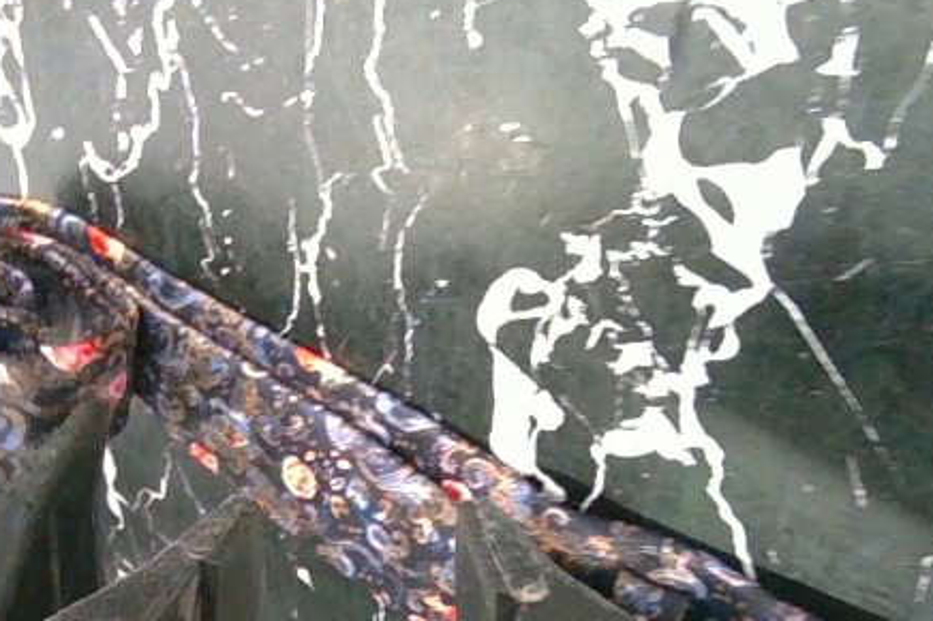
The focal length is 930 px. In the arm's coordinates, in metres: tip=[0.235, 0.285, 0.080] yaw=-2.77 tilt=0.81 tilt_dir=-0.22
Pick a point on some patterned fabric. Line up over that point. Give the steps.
Patterned fabric: at (63, 324)
Going straight down, the gripper lands at: (565, 386)
Gap right in the picture ≈ -0.150 m
Gap up in the picture ≈ -0.014 m (measured in the arm's xy plane; from this camera angle, the point appears above the landing spot)
Picture right, in the arm's axes = (cos(yaw), sin(yaw)) = (cos(-2.77), sin(-2.77)) = (-0.932, -0.363)
Picture up, in the arm's axes = (-sin(yaw), cos(yaw)) = (0.363, -0.932)
Move = gap right · picture right + gap up · picture up = -0.150 · (-0.932, -0.363) + (-0.014) · (0.363, -0.932) = (0.135, 0.067) m
New position = tip + move = (0.235, 0.285) + (0.135, 0.067) = (0.370, 0.352) m
Distance to move = √(0.135² + 0.067²) = 0.151 m
Already lined up (within 0.02 m)? 0.151 ≥ 0.02, so no
